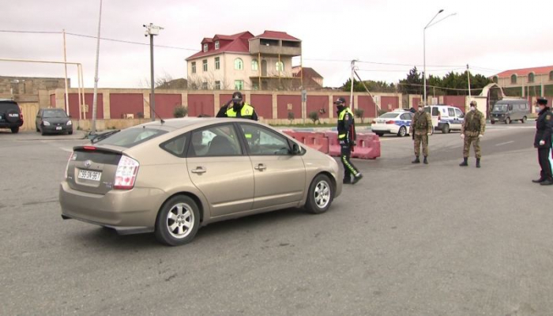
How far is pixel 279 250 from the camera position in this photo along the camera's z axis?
5.51m

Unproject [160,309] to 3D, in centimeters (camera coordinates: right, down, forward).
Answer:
(-93, 122, 391)

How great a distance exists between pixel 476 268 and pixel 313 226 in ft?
7.74

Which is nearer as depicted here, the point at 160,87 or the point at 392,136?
the point at 392,136

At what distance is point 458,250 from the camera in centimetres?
546

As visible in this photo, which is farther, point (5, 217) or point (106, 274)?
point (5, 217)

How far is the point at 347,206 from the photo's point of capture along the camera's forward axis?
26.3 ft

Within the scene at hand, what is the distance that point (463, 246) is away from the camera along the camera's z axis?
5.62 metres

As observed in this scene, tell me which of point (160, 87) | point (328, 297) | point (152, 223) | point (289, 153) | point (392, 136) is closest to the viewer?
point (328, 297)

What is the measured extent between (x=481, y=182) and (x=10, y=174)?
1127 centimetres

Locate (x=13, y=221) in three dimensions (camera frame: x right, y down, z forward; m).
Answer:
(-3.79, 0.92, 7.00)

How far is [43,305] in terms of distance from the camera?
13.0 feet

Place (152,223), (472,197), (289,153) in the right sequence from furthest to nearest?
(472,197) > (289,153) > (152,223)

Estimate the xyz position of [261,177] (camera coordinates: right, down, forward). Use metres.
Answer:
(-0.20, 0.26, 6.42)

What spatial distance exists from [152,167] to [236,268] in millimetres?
1495

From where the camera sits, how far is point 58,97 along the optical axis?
1523 inches

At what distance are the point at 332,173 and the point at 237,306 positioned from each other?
388 centimetres

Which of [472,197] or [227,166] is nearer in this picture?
[227,166]

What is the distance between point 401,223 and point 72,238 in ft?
14.2

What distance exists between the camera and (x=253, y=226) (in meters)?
6.68

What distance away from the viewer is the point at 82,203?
217 inches

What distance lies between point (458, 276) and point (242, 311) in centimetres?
217

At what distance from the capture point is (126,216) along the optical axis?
17.1 feet
